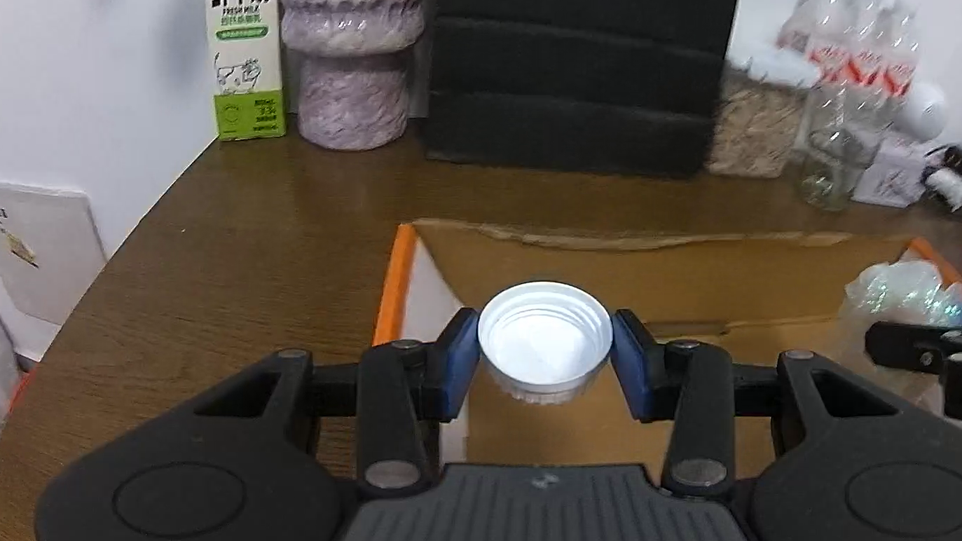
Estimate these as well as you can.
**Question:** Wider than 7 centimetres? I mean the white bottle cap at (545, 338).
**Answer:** No

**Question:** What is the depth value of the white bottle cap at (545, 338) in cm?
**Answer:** Maybe 13.4 centimetres.

